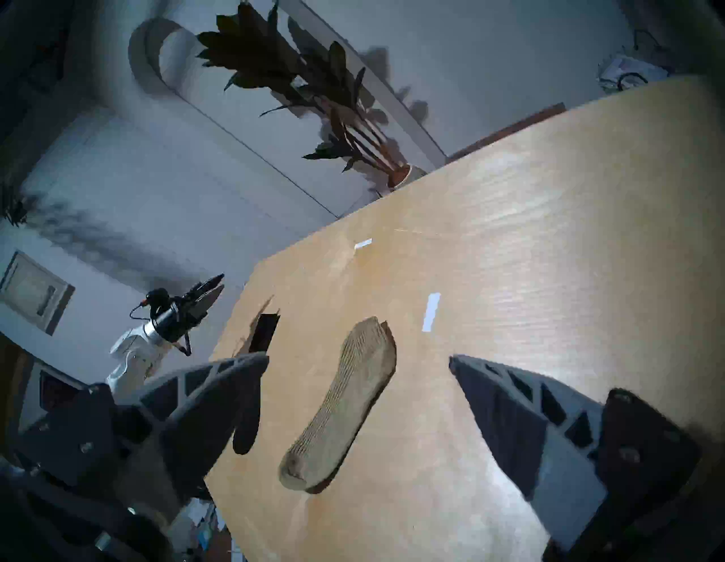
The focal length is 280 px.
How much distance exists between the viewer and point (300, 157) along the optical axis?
7.363 ft

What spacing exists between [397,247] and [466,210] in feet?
0.35

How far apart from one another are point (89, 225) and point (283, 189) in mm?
1599

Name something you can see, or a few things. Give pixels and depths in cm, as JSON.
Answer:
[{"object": "olive sock", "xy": [345, 404], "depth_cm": 30.4}]

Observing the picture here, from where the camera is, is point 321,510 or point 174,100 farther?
point 174,100

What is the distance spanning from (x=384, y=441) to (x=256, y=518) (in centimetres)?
24.3

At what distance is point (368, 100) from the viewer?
1491 millimetres

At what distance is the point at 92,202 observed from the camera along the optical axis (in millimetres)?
1778

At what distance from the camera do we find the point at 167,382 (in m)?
0.07

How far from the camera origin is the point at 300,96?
1358 mm

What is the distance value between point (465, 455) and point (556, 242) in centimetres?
18.8

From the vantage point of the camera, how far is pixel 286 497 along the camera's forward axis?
11.87 inches

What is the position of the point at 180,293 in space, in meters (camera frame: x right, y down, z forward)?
(-1.452, 0.108, 2.137)

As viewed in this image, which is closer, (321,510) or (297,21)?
(321,510)

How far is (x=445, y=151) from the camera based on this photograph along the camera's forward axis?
1822 millimetres

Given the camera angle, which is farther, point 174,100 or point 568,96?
point 174,100

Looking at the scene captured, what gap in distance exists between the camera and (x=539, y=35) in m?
0.92

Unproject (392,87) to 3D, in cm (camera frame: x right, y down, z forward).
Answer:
(20.7, -115.6, 154.4)
